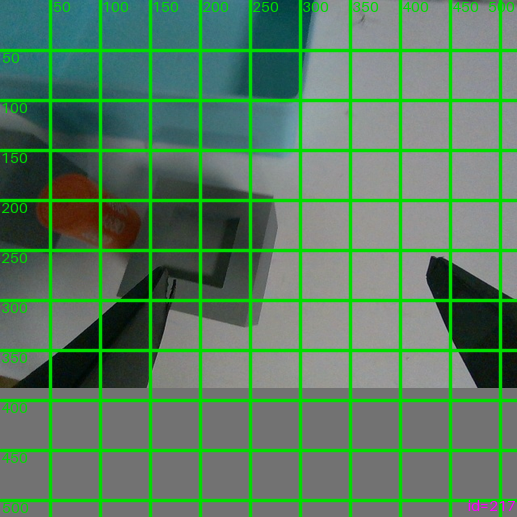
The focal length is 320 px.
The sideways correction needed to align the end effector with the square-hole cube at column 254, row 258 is 1.1 centimeters to the left.
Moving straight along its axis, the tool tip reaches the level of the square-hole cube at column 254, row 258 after 9.0 centimeters.
